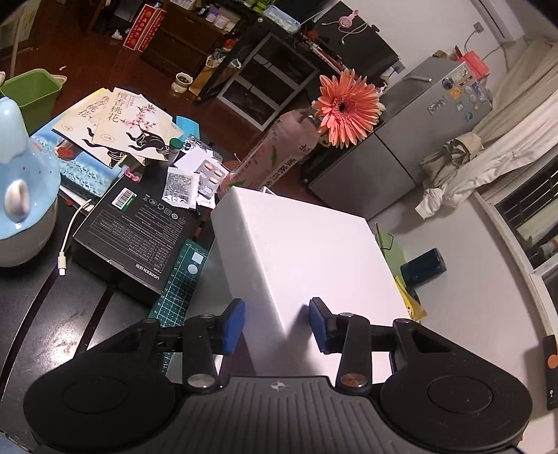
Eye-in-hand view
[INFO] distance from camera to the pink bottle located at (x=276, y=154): 328 mm.
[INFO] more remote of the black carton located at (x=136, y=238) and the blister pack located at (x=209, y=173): The blister pack.
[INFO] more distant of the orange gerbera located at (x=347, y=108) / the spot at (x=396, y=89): The spot at (x=396, y=89).
